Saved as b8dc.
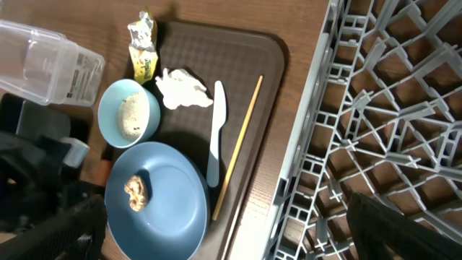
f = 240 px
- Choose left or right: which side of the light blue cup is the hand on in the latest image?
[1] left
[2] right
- 2
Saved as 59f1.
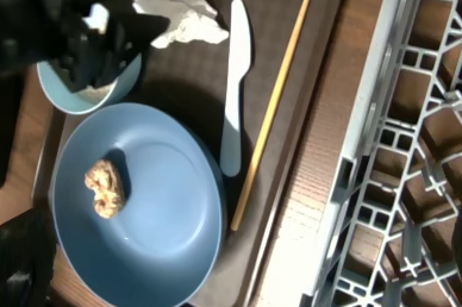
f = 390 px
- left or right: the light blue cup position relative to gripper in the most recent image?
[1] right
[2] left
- 2
